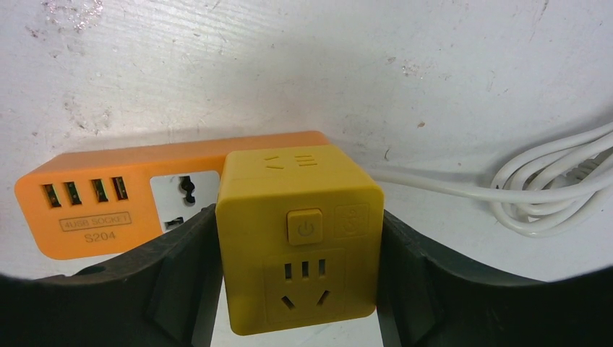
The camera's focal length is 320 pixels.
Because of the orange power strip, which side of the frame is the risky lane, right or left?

Left

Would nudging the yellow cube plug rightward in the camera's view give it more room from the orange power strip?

Yes

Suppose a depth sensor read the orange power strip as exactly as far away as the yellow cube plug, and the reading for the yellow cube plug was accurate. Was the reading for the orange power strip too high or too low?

Too low

